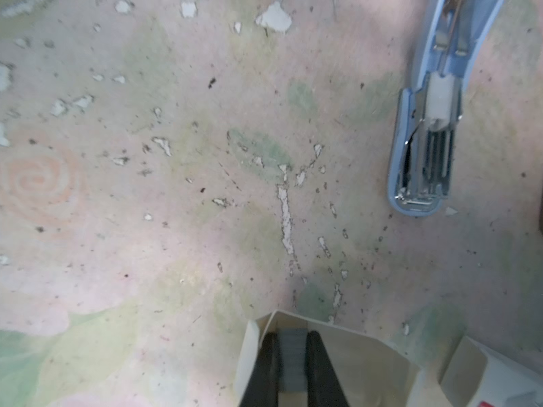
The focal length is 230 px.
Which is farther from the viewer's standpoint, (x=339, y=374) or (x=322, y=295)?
(x=322, y=295)

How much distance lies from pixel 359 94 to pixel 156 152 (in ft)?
0.344

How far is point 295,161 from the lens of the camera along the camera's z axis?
0.116 metres

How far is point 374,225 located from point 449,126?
5.4 cm

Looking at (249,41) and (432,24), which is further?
(249,41)

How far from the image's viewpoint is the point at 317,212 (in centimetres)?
11.5

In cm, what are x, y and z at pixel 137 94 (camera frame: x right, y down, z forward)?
(-6.3, -4.9, 11.8)

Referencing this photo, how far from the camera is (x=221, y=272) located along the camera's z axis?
11.6 centimetres

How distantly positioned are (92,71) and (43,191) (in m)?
0.058

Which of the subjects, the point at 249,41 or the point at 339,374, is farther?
the point at 249,41

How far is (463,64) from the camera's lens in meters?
0.098

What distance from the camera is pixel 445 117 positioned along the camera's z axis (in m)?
0.100

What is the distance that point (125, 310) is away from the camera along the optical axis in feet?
0.383

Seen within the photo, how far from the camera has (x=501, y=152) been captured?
114 mm

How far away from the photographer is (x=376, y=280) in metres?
0.114

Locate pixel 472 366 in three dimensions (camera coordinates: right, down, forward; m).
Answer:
(0.099, 0.074, 0.101)

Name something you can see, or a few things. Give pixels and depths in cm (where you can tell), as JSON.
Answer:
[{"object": "staples", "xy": [293, 366], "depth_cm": 8.0}, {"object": "blue stapler", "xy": [424, 148], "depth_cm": 10.2}, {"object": "white tray", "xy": [364, 352]}]

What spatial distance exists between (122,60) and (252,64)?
2.42 inches
